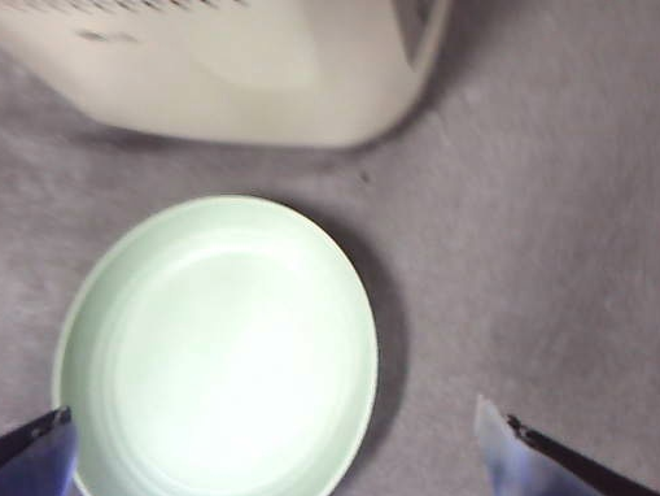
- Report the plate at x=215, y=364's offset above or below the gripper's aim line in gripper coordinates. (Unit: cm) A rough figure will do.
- down: 8 cm
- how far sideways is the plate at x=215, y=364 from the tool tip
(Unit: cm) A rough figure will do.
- left: 4 cm
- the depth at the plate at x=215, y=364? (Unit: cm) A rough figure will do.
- 35 cm
